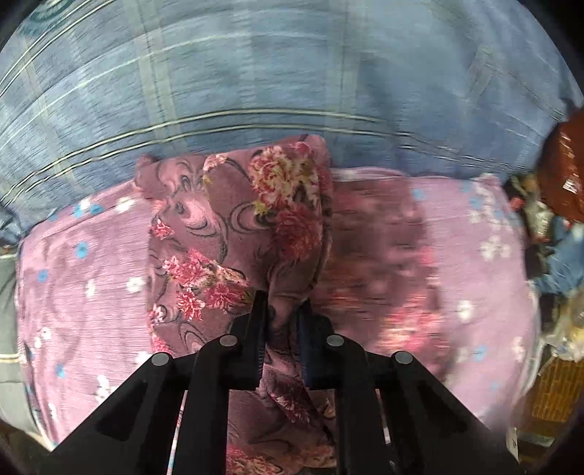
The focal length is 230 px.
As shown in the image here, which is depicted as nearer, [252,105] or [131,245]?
[252,105]

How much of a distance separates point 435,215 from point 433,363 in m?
0.15

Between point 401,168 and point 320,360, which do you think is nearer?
point 320,360

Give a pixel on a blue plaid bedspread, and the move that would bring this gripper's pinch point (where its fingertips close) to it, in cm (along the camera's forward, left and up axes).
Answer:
(256, 73), offset (-0.7, 2.1, 15.2)

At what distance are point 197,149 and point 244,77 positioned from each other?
7.4 cm

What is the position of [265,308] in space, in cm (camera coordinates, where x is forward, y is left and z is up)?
(10.0, 1.0, -3.0)

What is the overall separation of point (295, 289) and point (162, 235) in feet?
0.34

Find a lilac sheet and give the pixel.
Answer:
(80, 278)

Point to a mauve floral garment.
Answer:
(241,219)

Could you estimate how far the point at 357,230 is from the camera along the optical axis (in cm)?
19.6

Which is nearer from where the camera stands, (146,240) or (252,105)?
(252,105)

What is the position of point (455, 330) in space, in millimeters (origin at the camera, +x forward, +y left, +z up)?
(163, -167, -87)

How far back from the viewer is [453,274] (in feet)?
0.59

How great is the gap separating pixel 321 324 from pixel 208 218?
0.09 meters

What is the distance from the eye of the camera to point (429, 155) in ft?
0.63

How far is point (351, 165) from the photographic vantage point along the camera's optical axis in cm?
20.6

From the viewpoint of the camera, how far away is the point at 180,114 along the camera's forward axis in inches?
5.51

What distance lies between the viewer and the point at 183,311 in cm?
12.5

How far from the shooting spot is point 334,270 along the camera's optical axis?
0.615 ft

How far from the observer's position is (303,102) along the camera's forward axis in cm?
14.6
